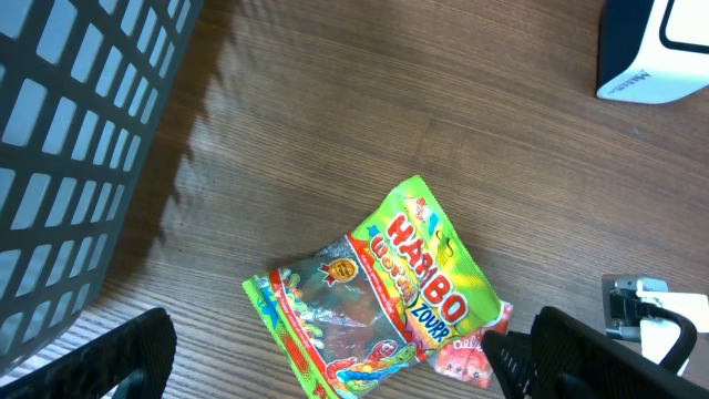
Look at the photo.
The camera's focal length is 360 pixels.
For the fingertips to be even with the white barcode scanner at column 654, row 43, the arm must advance 25.5 centimeters.
The up/down offset of the white barcode scanner at column 654, row 43 from the tool axis, in the gripper's own frame, is 5.9 centimeters up.
